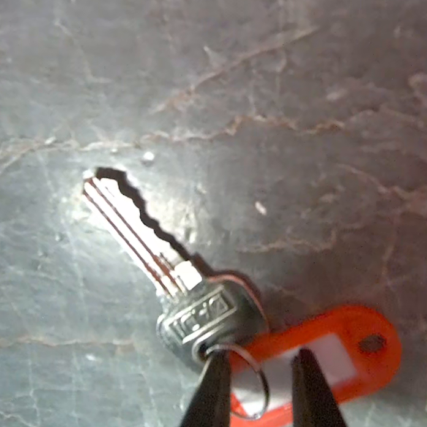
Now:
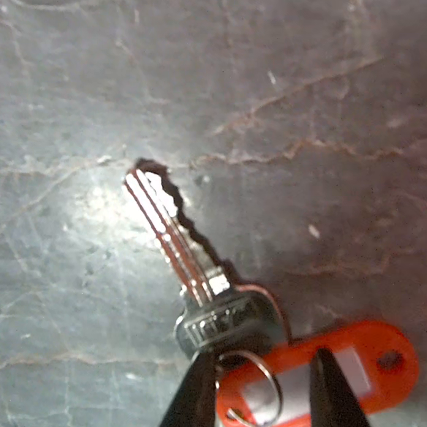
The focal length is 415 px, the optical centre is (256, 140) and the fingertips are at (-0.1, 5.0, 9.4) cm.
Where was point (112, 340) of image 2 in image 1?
[71, 322]
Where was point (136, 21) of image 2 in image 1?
[73, 0]
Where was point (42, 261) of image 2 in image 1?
out of view
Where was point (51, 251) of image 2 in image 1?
[6, 234]
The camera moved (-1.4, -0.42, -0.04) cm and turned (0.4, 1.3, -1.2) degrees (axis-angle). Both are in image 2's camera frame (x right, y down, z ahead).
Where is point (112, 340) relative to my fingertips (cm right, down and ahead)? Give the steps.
In image 1: (71, 322)
Lens distortion: small
Without the rotation = (71, 322) rotated by (-0.4, -1.3, 1.2) degrees = (55, 323)
Disparity in x = 55 − 112 = -57 px
Pixels from centre = 55 − 256 = -201 px
Depth = (focal length × move right − pixels from centre × move ahead) / disparity = (415 × (-1.4) − (-201) × (-0.04)) / (-57) = (-581 − 8.04) / (-57) = -589.04 / (-57) = 10.3 cm
Right of the camera ≈ -3.6 cm
Down from the camera ≈ 4.7 cm
From the fingertips = (right, down, depth) − fingertips = (-3.6, 4.7, 10.3) − (-0.1, 5.0, 9.4) = (-3.5, -0.3, 0.9) cm
Would the fingertips close on that exact spot? maybe
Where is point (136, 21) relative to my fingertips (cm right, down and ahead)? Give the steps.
In image 1: (73, 0)
Lens distortion: small
Without the rotation = (73, 0) rotated by (-0.4, -1.3, 1.2) degrees = (65, -2)
Disparity in x = 65 − 136 = -71 px
Pixels from centre = 65 − 256 = -191 px
Depth = (focal length × move right − pixels from centre × move ahead) / disparity = (415 × (-1.4) − (-191) × (-0.04)) / (-71) = (-581 − 7.64) / (-71) = -588.64 / (-71) = 8.3 cm
Right of the camera ≈ -2.4 cm
Down from the camera ≈ -2.2 cm
From the fingertips = (right, down, depth) − fingertips = (-2.4, -2.2, 8.3) − (-0.1, 5.0, 9.4) = (-2.3, -7.2, -1.1) cm
Would the fingertips close on that exact spot? no
